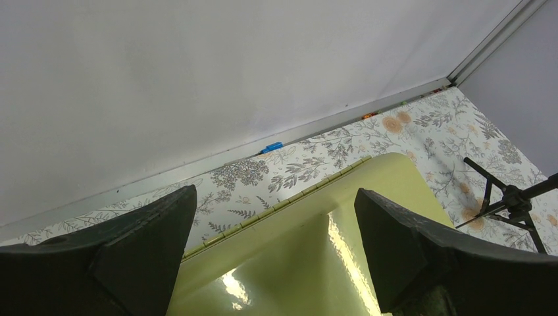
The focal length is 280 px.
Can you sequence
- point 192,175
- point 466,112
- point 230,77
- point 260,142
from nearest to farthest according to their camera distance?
point 230,77 → point 192,175 → point 260,142 → point 466,112

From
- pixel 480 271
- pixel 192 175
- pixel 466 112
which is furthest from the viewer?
pixel 466 112

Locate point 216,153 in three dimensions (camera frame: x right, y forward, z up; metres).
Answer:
(-0.093, 0.411, 0.011)

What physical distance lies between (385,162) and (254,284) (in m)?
0.122

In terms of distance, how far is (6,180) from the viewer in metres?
0.256

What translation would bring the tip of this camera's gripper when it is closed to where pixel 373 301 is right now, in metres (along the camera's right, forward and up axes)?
(0.053, 0.004, -0.058)

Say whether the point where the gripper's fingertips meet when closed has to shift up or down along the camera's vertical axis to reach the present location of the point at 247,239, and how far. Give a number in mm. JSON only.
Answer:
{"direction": "down", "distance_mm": 23}

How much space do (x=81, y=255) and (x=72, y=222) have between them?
1.042ft

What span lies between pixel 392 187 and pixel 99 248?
6.65 inches

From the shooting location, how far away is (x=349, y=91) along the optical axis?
0.473 meters

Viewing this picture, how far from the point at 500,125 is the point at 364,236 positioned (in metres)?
0.698

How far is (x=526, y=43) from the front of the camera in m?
0.558

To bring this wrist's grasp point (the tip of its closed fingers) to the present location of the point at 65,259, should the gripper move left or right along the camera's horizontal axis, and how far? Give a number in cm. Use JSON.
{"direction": "left", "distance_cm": 4.2}

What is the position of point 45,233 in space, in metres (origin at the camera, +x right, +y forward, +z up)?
(-0.253, 0.300, -0.078)

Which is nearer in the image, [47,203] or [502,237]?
[47,203]

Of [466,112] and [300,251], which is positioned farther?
[466,112]

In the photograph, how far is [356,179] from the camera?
0.187m

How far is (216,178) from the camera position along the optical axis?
380 mm

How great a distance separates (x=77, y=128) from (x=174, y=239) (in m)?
0.199

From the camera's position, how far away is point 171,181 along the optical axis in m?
0.374

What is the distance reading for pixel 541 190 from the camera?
0.375m

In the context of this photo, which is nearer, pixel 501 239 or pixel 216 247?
pixel 216 247

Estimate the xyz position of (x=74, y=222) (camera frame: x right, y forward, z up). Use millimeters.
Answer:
(-230, 313, -68)

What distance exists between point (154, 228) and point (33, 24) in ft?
0.544

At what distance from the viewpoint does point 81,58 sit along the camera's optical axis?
200 millimetres

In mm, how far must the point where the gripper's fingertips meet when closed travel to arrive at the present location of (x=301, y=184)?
261

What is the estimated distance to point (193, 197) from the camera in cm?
14.5
